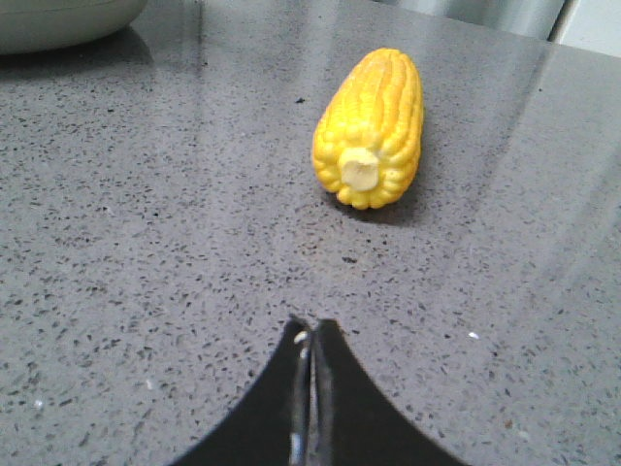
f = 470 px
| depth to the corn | 21.0 centimeters |
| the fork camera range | Not in the image |
